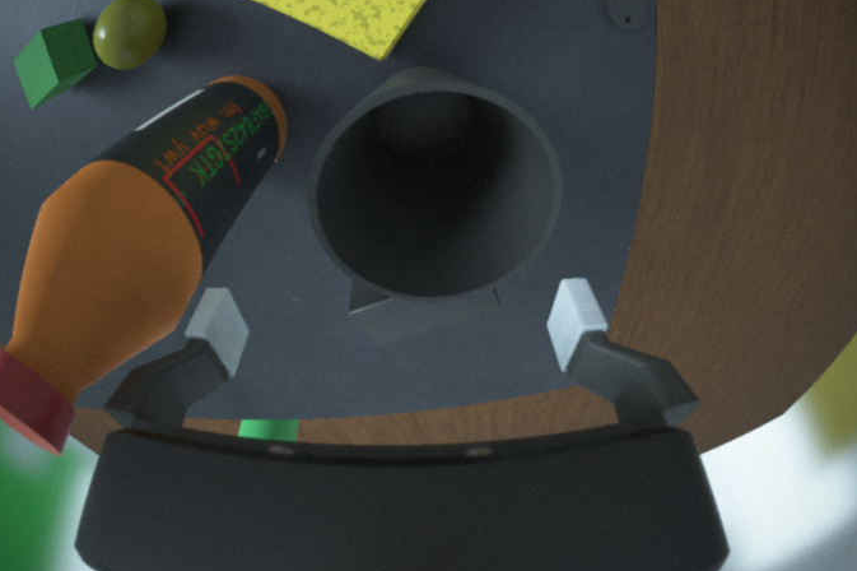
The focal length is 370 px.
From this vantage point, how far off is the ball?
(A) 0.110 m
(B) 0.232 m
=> A
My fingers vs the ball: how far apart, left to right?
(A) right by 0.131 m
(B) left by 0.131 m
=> B
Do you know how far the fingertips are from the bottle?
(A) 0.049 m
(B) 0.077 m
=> B
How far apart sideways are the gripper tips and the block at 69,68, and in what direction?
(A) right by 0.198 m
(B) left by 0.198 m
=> B
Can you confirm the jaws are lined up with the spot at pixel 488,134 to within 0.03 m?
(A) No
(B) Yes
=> A
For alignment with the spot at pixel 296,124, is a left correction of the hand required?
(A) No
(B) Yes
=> B
